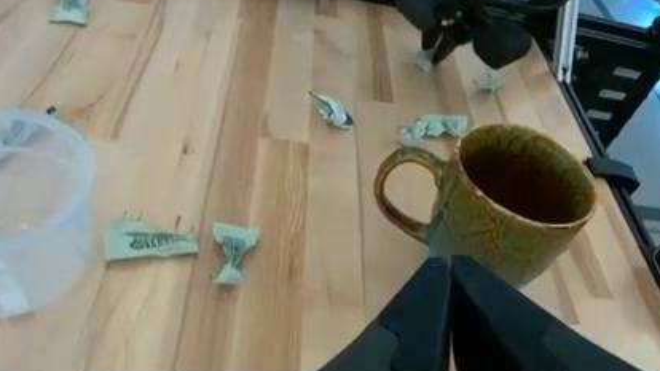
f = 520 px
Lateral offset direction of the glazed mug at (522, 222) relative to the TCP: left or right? right
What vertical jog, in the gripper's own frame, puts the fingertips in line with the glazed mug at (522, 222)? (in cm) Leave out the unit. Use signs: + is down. 7.1
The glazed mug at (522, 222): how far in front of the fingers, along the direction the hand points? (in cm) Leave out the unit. 19.3
